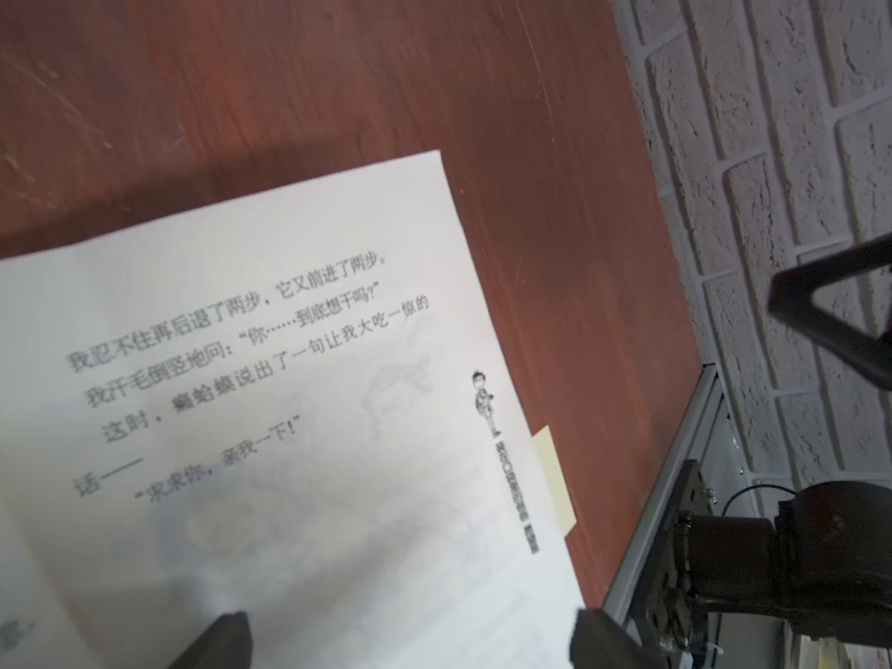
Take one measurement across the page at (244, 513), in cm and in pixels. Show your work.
Physical span ≈ 17.3 cm
Endpoints: (43, 564), (531, 442)
Span in pixels = √((531 − 43)² + (564 − 442)²) = 503 px
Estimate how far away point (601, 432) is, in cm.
29.8
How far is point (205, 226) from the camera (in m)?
0.12
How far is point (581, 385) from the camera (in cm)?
28.4
